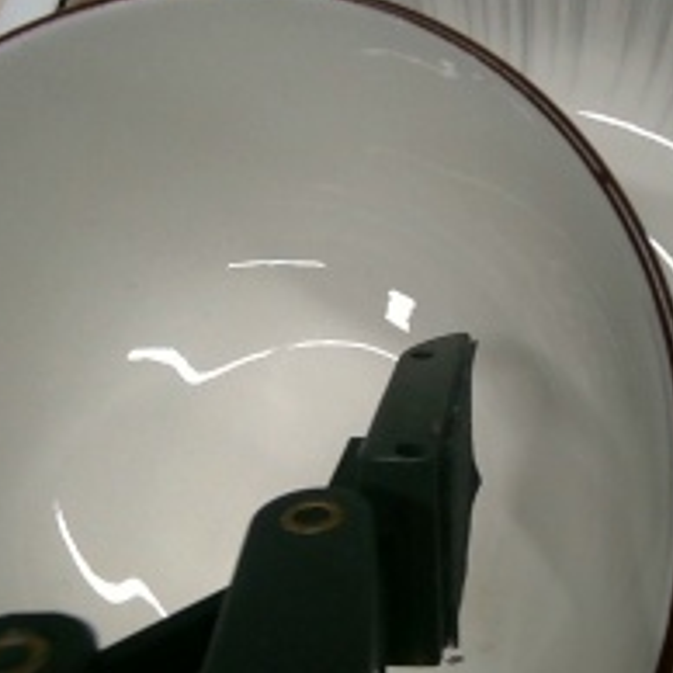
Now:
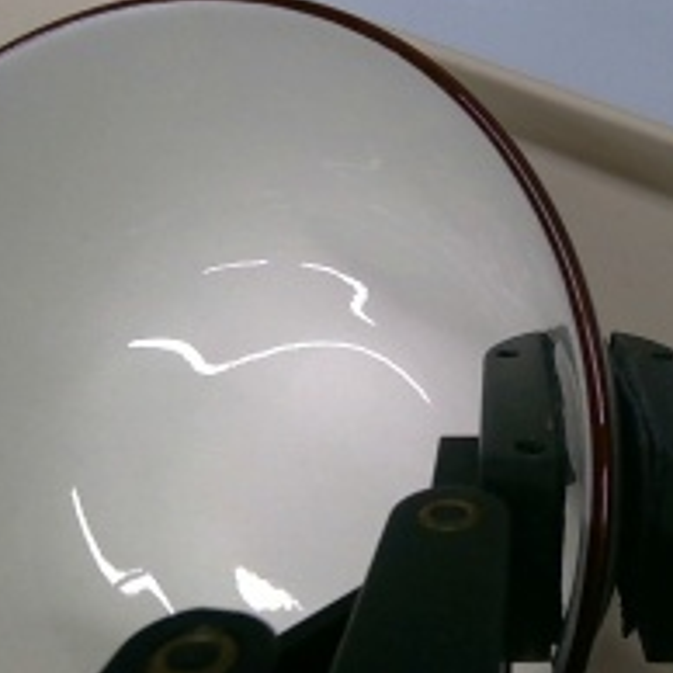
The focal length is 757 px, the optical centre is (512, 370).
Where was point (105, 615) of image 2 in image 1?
out of view
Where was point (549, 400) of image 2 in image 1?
on the gripper
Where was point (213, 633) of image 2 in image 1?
on the gripper
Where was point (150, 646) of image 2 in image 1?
on the gripper
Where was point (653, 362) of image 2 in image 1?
on the gripper
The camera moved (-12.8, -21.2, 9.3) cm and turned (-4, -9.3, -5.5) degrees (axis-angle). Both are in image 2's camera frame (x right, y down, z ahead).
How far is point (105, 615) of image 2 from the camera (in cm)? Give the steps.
Same point in image 1: out of view, so can't triangulate
Depth ~ 14.6 cm
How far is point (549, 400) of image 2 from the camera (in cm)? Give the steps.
Same point in image 1: it moves with the camera, so can't triangulate
Depth ~ 9.0 cm
